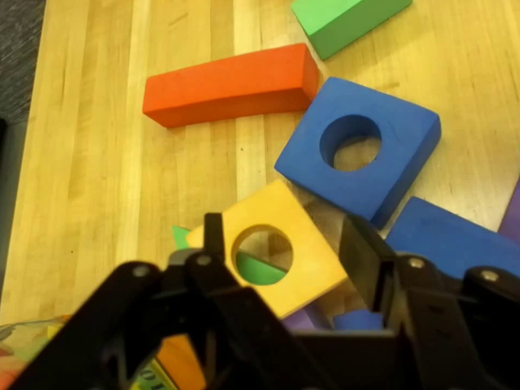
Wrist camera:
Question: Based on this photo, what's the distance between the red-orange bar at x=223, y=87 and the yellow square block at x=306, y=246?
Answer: approx. 152 mm

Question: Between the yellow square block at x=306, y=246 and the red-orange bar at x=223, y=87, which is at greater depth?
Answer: the red-orange bar

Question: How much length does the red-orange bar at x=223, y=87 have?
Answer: approx. 156 mm

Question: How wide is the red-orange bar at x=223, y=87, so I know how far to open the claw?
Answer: approx. 49 mm

